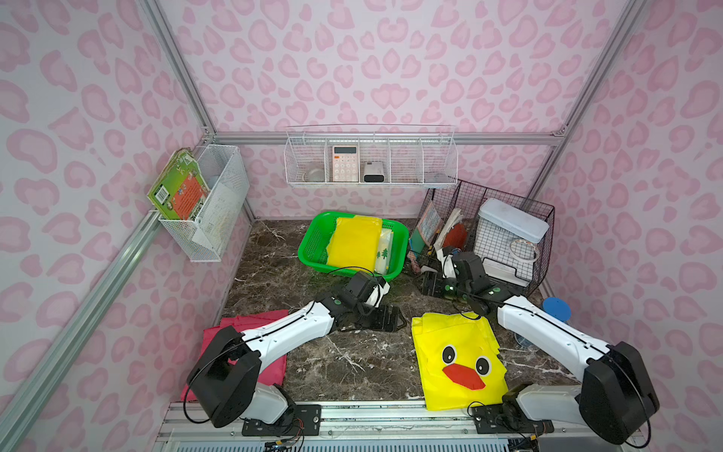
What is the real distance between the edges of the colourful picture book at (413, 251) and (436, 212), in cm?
20.7
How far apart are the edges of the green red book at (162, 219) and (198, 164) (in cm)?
18.6
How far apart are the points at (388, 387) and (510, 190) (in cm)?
89.9
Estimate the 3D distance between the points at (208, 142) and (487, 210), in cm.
93.9
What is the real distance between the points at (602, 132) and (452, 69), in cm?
48.8
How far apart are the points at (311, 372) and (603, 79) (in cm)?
120.2
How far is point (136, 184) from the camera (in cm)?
68.4
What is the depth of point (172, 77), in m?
0.793
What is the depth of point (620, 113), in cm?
77.9
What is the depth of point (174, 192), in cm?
72.5
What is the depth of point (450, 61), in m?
0.822
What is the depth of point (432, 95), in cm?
88.7
